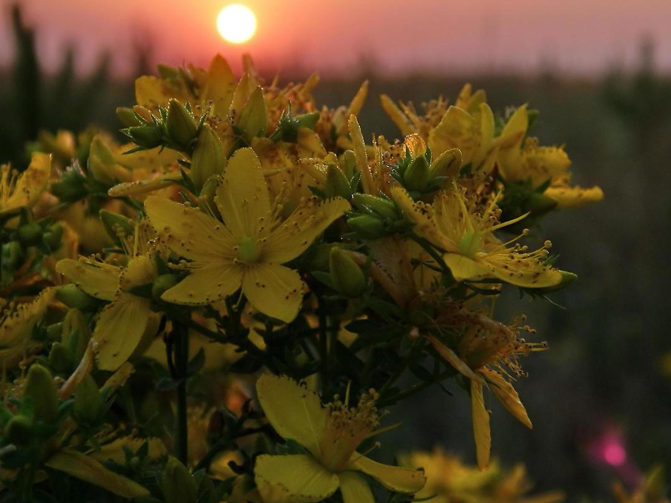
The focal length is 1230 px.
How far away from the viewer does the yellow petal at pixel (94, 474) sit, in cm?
It's 14.1 centimeters away.
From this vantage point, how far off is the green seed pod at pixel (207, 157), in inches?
5.9 inches.
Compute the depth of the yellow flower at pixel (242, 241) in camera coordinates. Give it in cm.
Its depth is about 14.9 centimeters.
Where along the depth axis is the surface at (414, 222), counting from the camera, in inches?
5.6 inches.
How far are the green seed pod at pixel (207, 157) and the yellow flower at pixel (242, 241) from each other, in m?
~0.011 meters
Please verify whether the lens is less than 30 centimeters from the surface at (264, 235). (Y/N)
Y
